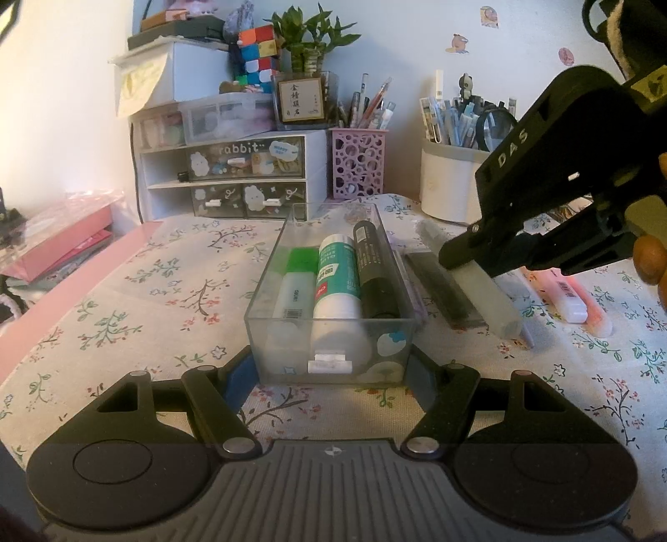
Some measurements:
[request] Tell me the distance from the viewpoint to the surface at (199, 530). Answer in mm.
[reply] 35
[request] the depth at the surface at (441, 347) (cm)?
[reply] 16.8
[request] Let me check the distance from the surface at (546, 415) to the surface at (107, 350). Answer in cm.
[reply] 22.5
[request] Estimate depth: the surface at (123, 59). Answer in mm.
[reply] 214
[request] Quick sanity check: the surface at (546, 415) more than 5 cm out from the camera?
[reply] yes
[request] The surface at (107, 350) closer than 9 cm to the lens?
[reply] no
